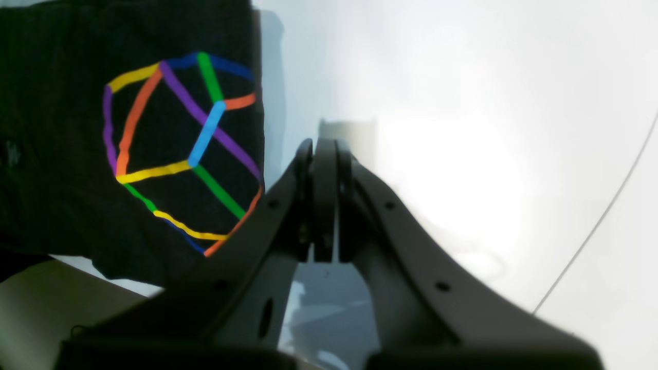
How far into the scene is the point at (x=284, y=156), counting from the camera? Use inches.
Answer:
7.1 inches.
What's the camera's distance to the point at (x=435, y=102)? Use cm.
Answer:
15.5 centimetres.
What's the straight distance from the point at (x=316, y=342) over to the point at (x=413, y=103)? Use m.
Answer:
0.199 metres.
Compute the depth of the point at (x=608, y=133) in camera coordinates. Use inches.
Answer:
5.6 inches.
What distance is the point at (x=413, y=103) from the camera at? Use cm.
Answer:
15.7 centimetres.
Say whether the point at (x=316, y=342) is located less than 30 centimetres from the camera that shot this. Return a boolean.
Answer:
True
